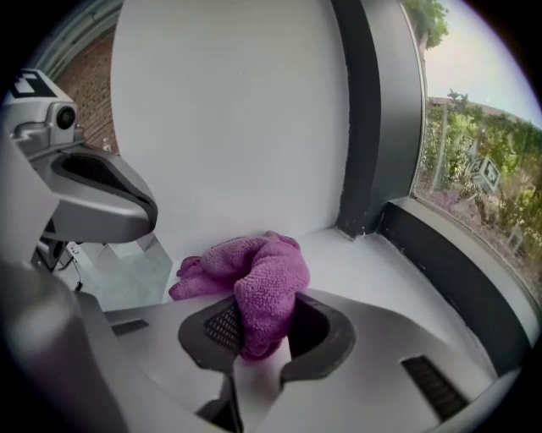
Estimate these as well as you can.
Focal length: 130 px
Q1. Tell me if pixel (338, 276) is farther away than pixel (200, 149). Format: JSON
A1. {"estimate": true}

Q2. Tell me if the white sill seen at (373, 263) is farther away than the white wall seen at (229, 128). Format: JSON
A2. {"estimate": true}

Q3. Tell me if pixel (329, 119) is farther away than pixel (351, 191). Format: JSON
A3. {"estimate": false}

